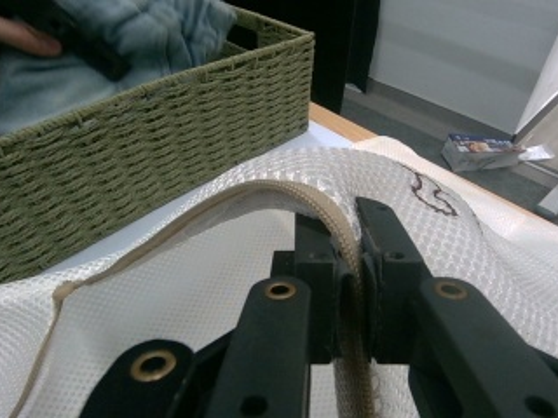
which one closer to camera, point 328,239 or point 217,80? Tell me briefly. Point 328,239 is closer to the camera.
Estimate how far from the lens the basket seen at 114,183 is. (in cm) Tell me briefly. 33.1 cm, roughly.
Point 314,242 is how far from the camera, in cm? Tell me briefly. That's 8.5 cm.
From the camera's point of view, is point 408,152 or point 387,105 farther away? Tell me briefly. The farther one is point 387,105.
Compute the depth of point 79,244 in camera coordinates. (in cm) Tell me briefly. It's 33.7 cm away.
